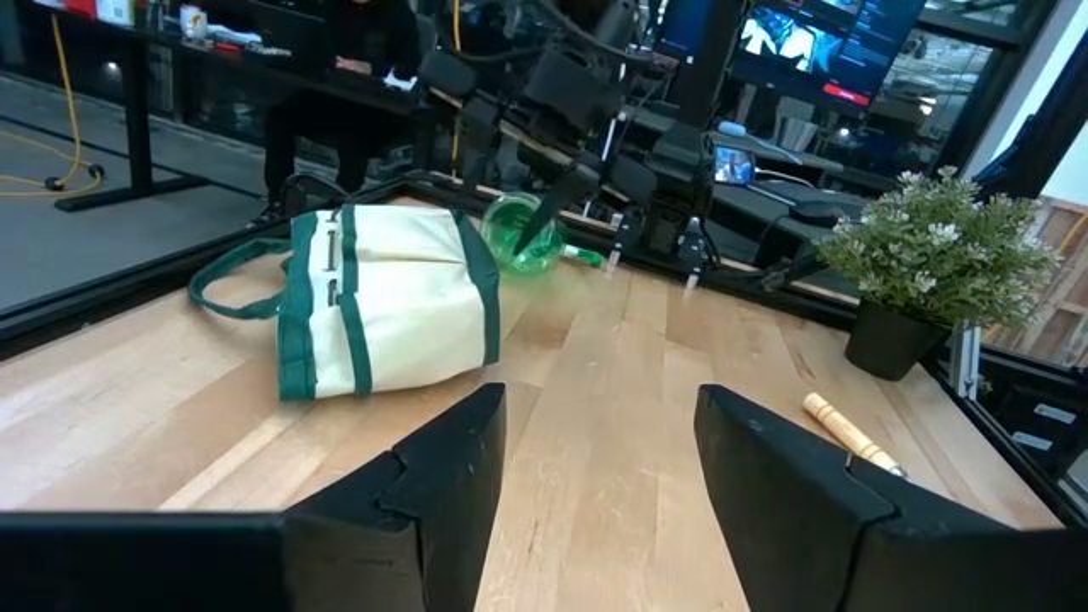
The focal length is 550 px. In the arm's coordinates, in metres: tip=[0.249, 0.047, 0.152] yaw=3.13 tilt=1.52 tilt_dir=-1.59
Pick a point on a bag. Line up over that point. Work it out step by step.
Bag: at (386, 303)
Where the gripper would land: below the image
Offset right in the image ≈ -0.093 m
Offset up in the image ≈ 0.233 m
Image right, in the arm's axes = (cos(yaw), sin(yaw)) = (cos(3.13), sin(3.13)) = (-1.000, 0.012)
Image up, in the arm's axes = (-sin(yaw), cos(yaw)) = (-0.012, -1.000)
Move = offset right × image right + offset up × image up = -0.093 × (-1.000, 0.012) + 0.233 × (-0.012, -1.000) = (0.090, -0.234) m
Target = tip + move = (0.249, 0.047) + (0.090, -0.234) = (0.339, -0.187) m
Length of the move = √(0.090² + (-0.234)²) = 0.251 m
Lined up before moving (within 0.02 m)? 0.251 ≥ 0.02, so no
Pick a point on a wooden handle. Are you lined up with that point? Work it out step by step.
Wooden handle: at (852, 432)
Where the gripper would land: below the image
Offset right in the image ≈ 0.292 m
Offset up in the image ≈ 0.294 m
Image right, in the arm's axes = (cos(yaw), sin(yaw)) = (cos(3.13), sin(3.13)) = (-1.000, 0.012)
Image up, in the arm's axes = (-sin(yaw), cos(yaw)) = (-0.012, -1.000)
Move = offset right × image right + offset up × image up = 0.292 × (-1.000, 0.012) + 0.294 × (-0.012, -1.000) = (-0.296, -0.290) m
Target = tip + move = (0.249, 0.047) + (-0.296, -0.290) = (-0.047, -0.243) m
Length of the move = √((-0.296)² + (-0.290)²) = 0.414 m
Lined up (within 0.02 m)? 0.414 ≥ 0.02, so no
